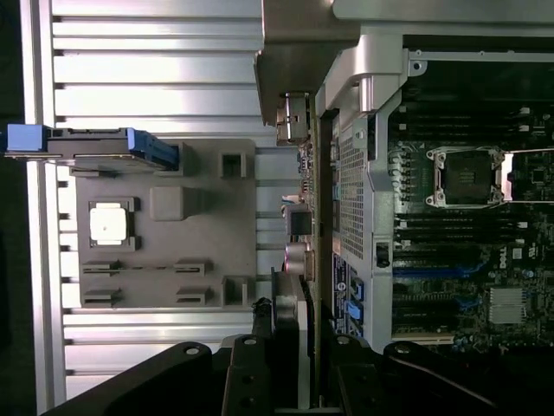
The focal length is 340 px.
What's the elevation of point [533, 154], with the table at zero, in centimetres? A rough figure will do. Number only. 2
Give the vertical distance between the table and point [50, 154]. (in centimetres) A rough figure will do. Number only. 15
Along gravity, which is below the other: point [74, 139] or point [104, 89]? point [104, 89]
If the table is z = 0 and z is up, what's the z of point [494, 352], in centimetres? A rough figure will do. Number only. 2
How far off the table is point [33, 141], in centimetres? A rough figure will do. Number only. 16
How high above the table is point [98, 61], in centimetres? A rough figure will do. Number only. 0
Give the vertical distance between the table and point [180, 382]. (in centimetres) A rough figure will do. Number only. 34
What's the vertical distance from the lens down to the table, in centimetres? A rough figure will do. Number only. 43
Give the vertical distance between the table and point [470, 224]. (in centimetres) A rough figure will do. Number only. 2
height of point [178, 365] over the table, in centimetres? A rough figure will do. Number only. 34
